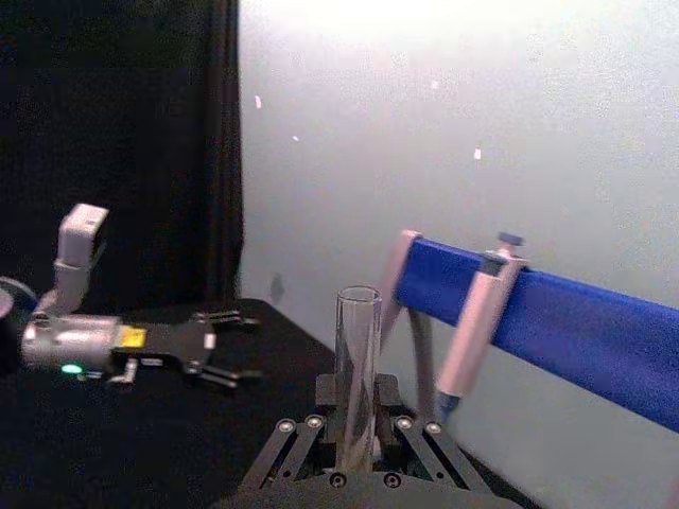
Input: Where along the depth axis is the surface at <342, 315>, counting from the camera?
Output: ~14.2 cm
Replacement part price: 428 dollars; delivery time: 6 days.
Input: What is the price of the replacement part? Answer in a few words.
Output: 428 dollars
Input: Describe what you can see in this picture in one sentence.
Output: A gripper holds an empty clear glass tube upright, with a pipette hanging on a blue rack to the right and another robot arm over a dark surface to the left.
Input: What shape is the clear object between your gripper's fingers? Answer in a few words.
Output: A tall, narrow cylinder.
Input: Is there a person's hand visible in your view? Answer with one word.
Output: No
Input: In terms of distance from the camera, does the pipette stand seen at <552, 319> exceed the surface at <481, 210>?
Output: no
